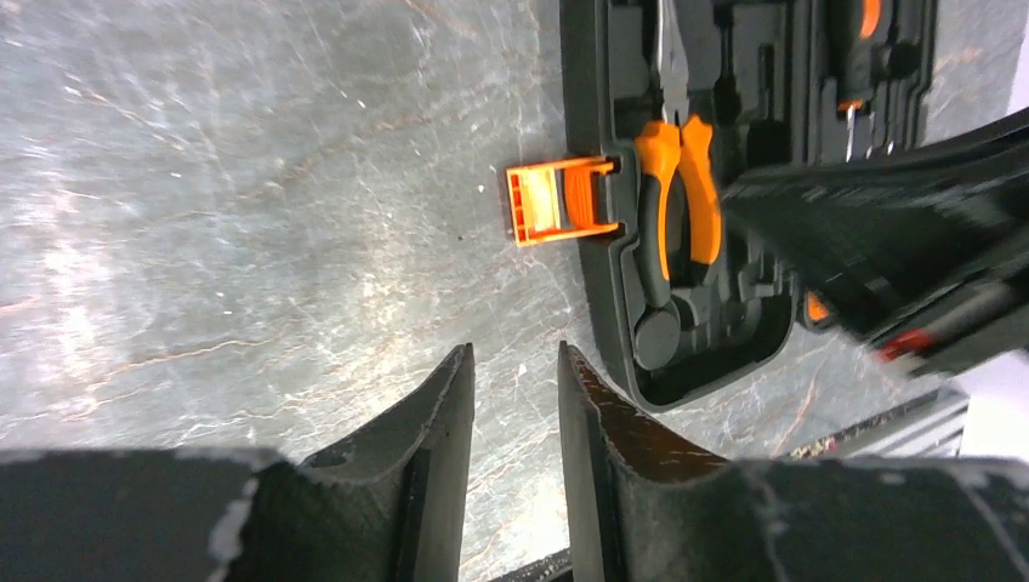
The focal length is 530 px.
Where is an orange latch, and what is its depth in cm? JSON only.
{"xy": [551, 193], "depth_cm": 25.1}
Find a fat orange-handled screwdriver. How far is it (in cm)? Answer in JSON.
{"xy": [852, 67], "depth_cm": 32.7}
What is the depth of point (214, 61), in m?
0.183
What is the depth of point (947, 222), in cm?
17.0
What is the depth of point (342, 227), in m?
0.216
